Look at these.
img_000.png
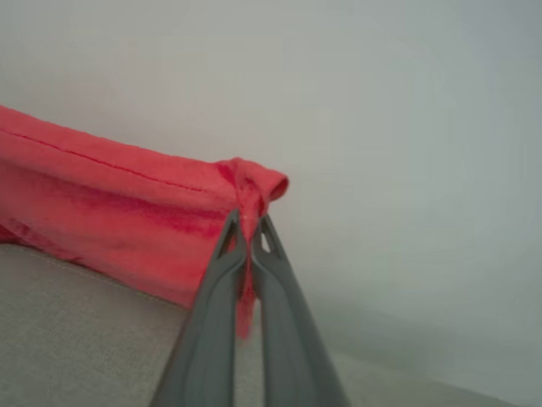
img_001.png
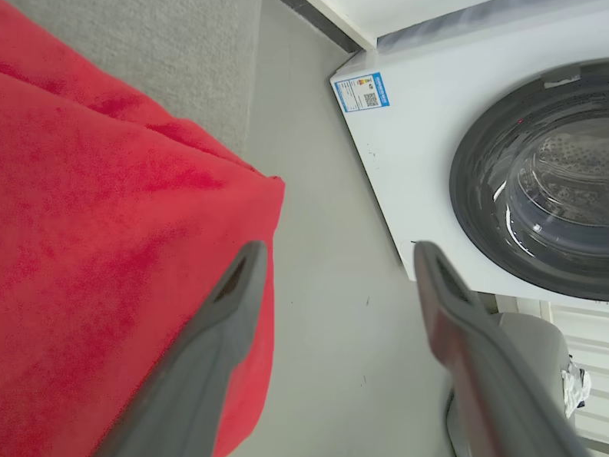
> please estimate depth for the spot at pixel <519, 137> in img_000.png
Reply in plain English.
The camera is 260 millimeters from the spot at pixel <519, 137> in img_000.png.
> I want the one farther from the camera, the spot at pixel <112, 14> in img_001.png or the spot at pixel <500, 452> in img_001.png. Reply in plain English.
The more distant is the spot at pixel <112, 14> in img_001.png.
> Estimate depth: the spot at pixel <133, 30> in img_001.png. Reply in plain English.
It's about 157 millimeters away.
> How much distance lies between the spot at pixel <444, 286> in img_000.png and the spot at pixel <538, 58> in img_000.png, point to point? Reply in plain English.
Estimated: 255 millimeters.
